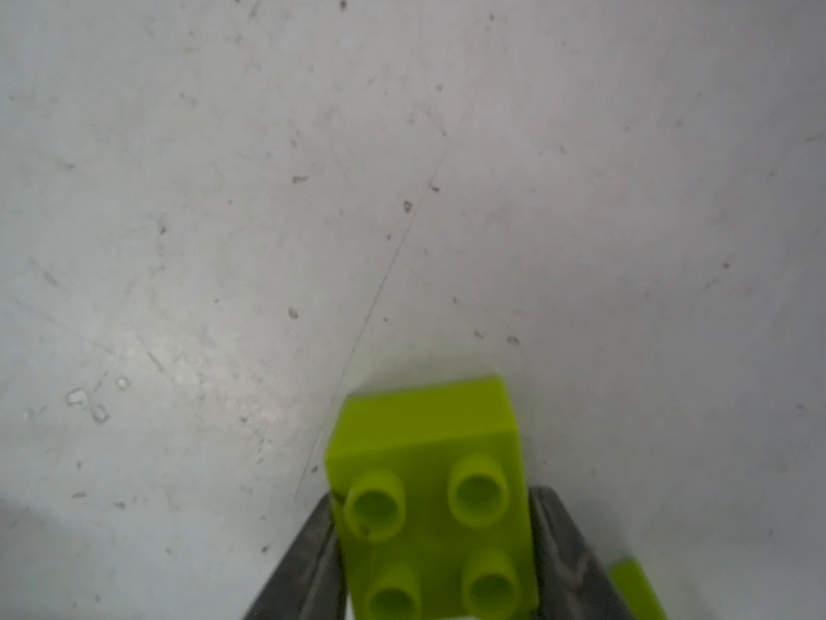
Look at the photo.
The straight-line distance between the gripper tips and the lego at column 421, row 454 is 26 millimeters.
